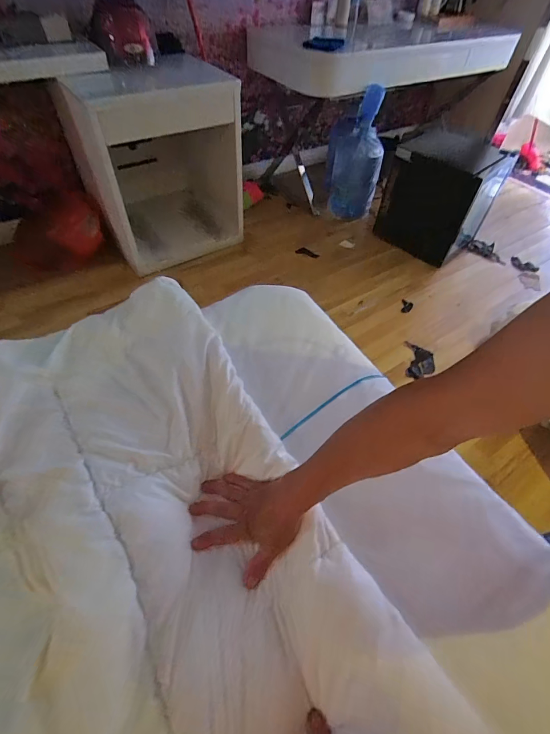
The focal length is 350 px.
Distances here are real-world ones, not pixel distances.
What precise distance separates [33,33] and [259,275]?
1.250m

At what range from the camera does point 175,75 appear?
1438 millimetres

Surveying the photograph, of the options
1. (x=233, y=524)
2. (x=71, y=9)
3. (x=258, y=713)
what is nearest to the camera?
(x=258, y=713)

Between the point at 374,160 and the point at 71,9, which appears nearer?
the point at 71,9

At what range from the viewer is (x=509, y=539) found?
1.752 feet

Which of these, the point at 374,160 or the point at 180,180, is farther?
the point at 374,160

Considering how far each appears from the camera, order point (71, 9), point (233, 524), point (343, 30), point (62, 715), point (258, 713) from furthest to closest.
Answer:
point (343, 30)
point (71, 9)
point (233, 524)
point (258, 713)
point (62, 715)

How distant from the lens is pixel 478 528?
52.9cm

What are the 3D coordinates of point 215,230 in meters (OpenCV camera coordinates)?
(-0.313, -0.725, 1.853)

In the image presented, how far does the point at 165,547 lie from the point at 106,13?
190.4cm

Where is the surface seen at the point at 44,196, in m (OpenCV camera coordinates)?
(-1.102, -0.816, 1.668)

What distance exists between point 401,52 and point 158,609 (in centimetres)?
220.1

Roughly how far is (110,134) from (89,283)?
59.1 cm

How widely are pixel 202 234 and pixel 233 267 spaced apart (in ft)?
0.846

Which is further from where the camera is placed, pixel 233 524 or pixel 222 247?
pixel 222 247

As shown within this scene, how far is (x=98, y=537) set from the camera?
1.447 feet

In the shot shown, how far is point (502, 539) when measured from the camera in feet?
1.743

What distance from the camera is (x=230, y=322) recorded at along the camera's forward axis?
742 millimetres

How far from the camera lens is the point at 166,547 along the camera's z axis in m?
0.472

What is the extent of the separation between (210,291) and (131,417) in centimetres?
124.7

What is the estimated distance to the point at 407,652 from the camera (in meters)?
0.431

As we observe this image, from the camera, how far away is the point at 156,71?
1403mm

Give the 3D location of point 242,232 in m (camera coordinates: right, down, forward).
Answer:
(-0.172, -0.706, 1.827)
